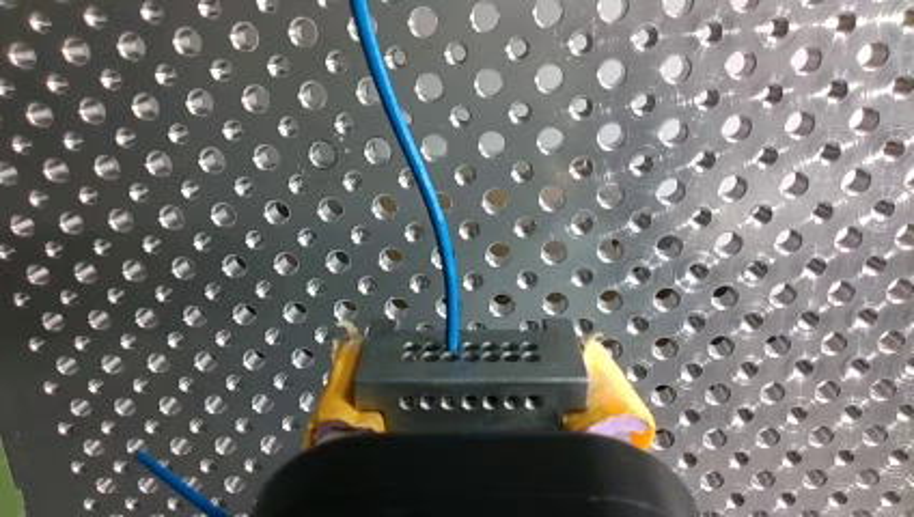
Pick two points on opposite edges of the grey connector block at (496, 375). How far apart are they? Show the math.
Actual size ~ 4.1 cm
Opposite edges: (356, 377), (584, 374)
Size in pixels = sqrt((584 - 356)**2 + (377 - 374)**2) = 228 px
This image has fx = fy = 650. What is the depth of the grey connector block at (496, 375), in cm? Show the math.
Depth = focal length * actual size / size in pixels = 650 * 4.1 / 228 = 11.7 cm
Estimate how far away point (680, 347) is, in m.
0.245
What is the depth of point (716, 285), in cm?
23.5
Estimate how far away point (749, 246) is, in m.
0.229
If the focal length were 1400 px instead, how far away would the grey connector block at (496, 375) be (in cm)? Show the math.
Depth = focal length * actual size / size in pixels = 1400 * 4.1 / 228 = 25.2 cm
